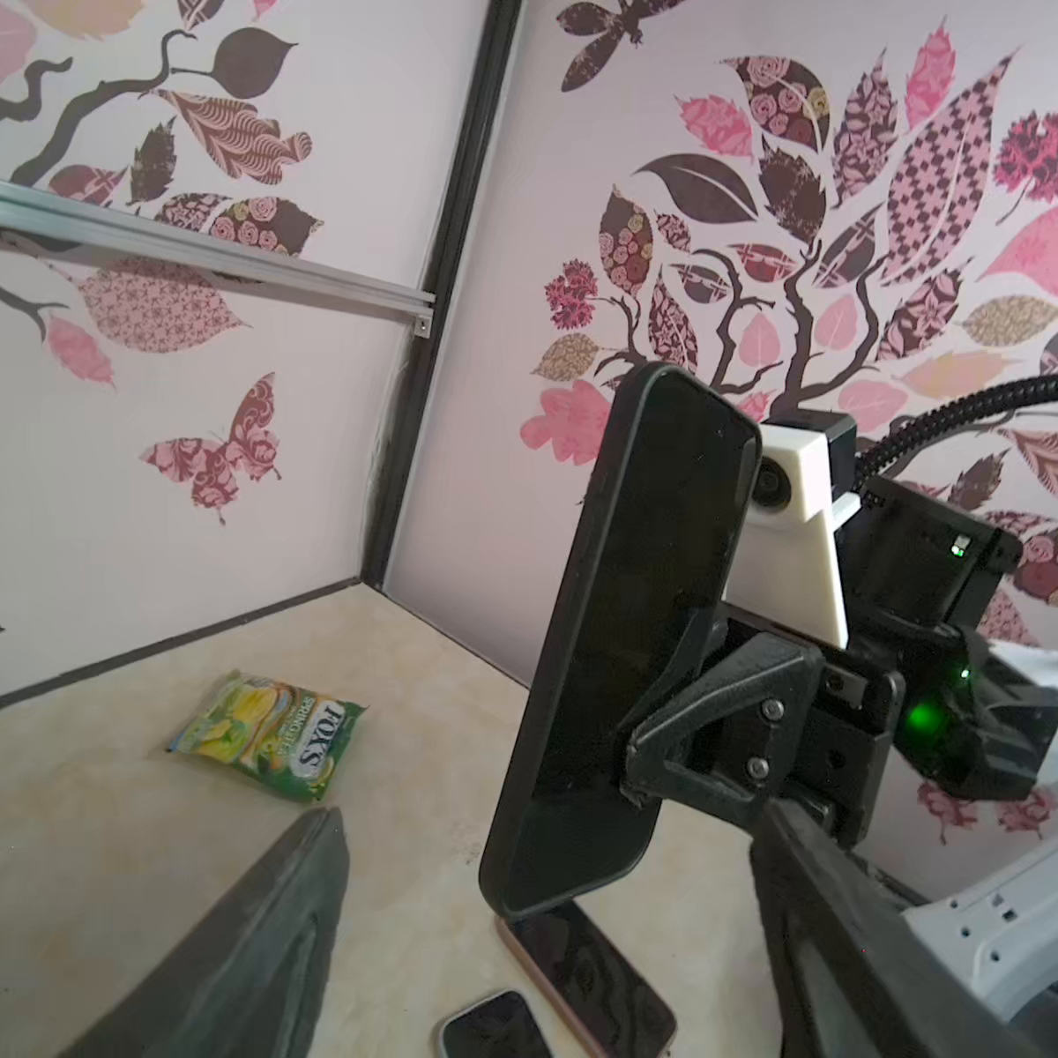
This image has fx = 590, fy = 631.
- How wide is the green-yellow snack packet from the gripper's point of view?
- 9.6 centimeters
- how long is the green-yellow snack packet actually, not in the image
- 14.5 centimeters
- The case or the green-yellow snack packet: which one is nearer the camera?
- the case
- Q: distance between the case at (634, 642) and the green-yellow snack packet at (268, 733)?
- 53.2 centimeters
